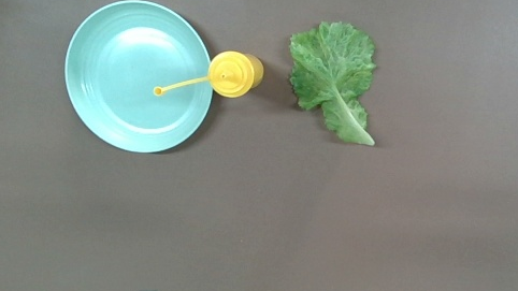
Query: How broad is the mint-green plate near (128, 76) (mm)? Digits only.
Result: 174
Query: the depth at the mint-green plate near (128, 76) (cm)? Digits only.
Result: 56.6
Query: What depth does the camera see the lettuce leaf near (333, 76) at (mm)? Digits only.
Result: 545
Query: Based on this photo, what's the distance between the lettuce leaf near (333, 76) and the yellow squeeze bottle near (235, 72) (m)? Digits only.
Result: 0.164
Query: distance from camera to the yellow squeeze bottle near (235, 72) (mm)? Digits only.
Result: 420
